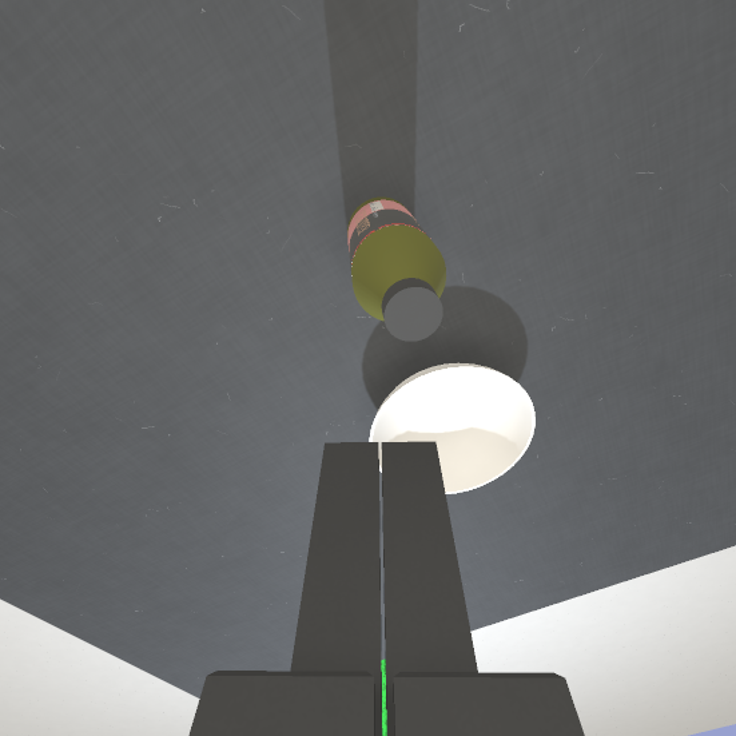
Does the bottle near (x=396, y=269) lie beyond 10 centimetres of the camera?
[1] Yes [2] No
1
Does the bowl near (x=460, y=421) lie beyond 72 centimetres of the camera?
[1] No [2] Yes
1
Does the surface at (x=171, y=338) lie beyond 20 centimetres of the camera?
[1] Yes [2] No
1
